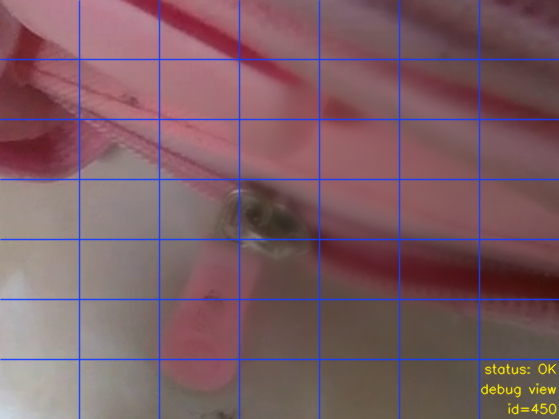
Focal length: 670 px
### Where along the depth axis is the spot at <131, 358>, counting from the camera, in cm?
Around 11.8 cm.

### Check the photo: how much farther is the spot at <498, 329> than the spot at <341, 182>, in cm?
Around 3.1 cm.

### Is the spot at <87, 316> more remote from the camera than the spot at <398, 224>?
Yes.

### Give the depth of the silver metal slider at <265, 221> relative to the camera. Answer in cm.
Around 9.7 cm.

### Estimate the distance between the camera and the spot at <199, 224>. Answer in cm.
Around 12.0 cm.

